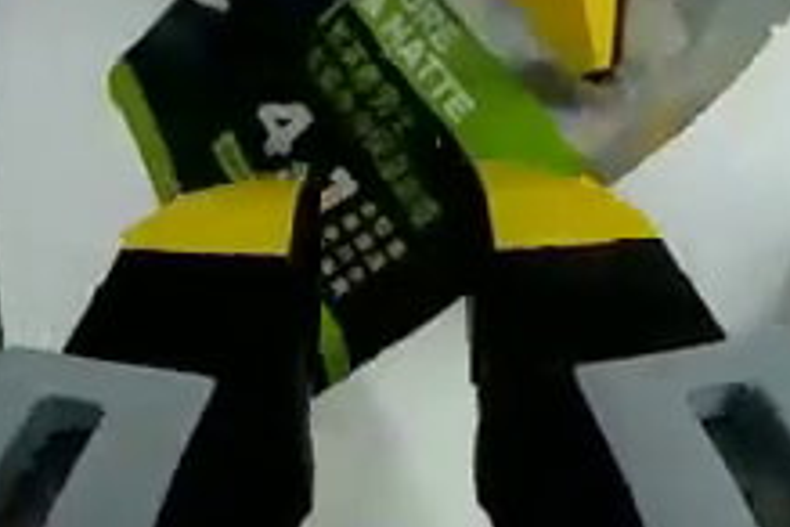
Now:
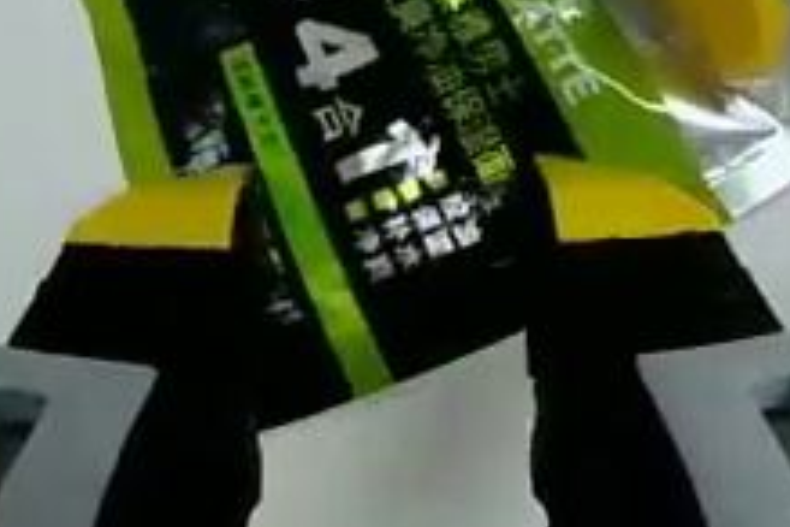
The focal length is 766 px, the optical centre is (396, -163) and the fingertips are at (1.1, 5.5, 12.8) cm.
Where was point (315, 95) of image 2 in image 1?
[278, 161]
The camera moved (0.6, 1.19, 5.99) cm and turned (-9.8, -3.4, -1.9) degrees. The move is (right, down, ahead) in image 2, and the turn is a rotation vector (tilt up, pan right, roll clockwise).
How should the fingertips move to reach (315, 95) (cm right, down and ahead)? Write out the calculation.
Same point in image 1: (278, 161)
Lens distortion: too large to triangulate
Depth ≈ 13.4 cm
Right of the camera ≈ -1.5 cm
Down from the camera ≈ 4.7 cm
Offset = (right, down, depth) - fingertips = (-1.5, 4.7, 13.4) - (1.1, 5.5, 12.8) = (-2.6, -0.8, 0.6) cm
Between the fingers? maybe
